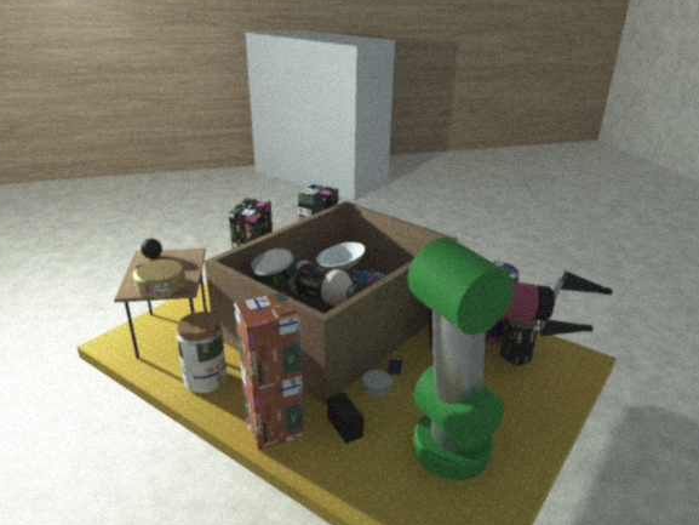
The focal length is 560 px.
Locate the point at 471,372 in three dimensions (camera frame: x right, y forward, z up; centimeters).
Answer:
(16.3, 74.1, -14.7)

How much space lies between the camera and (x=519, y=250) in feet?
9.359

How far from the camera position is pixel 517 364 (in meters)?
1.041

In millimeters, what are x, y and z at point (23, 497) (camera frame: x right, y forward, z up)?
(-865, 1515, -626)

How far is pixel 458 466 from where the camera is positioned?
0.795m

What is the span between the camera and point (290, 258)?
1.063 metres

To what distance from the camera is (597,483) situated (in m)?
1.558

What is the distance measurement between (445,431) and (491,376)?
0.269 meters

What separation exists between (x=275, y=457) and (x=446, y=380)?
29.4 cm

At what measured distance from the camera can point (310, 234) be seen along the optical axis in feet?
4.044

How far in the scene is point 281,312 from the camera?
79.0cm

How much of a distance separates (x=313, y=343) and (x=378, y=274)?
0.363 meters

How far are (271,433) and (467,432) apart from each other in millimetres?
295

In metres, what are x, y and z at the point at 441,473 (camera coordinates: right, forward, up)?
(0.134, 0.808, -0.307)

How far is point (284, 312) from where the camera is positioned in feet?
2.592

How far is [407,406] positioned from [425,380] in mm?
152

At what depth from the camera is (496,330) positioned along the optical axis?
108.8 centimetres
